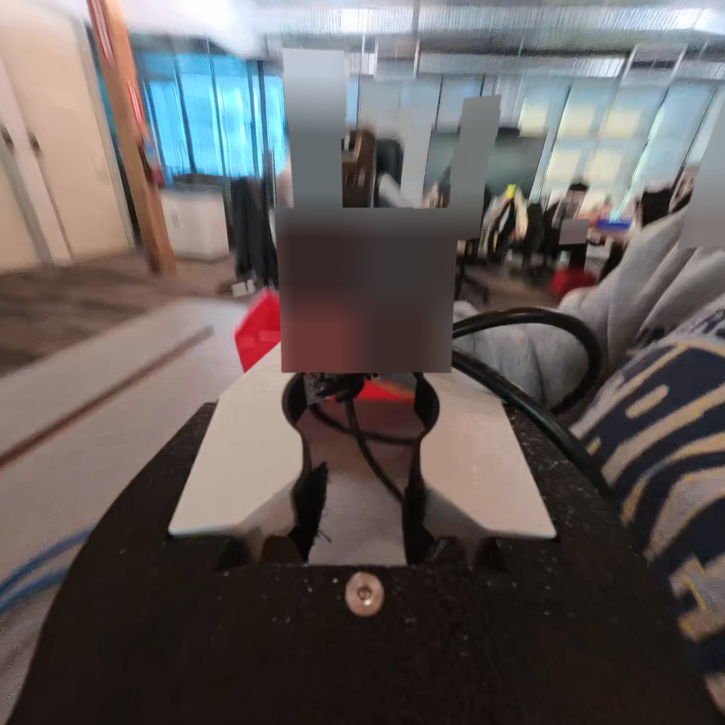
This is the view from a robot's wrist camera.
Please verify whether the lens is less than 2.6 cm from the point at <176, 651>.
no
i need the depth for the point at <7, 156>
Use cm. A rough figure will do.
Its depth is about 311 cm.
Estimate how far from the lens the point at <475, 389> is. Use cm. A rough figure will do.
10 cm from the camera.
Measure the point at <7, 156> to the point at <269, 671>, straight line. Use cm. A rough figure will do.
~494 cm
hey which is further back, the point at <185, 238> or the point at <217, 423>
It would be the point at <185, 238>.
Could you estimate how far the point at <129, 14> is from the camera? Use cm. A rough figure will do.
About 362 cm.
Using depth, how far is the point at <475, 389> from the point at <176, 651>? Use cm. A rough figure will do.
They're about 9 cm apart.
